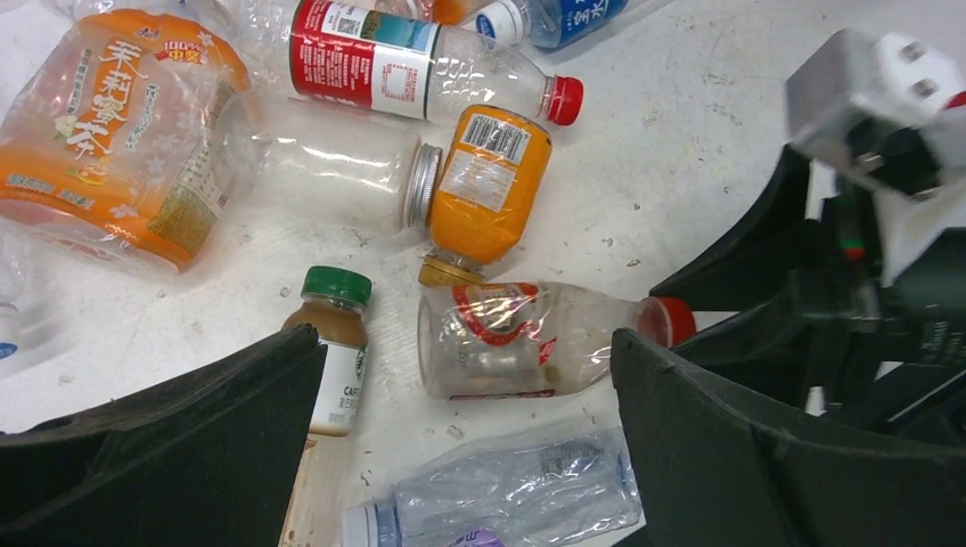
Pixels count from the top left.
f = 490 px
1. what's the x/y/z offset of the orange bottle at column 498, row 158 from the fingertips in inches? camera axes: x forward, y right, z up
(5.4, 0.6, 3.4)
2. Quick one: the red label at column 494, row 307 relative to the gripper fingertips, in inches, axes x forward, y right, z up?
(3.6, 0.5, 0.1)
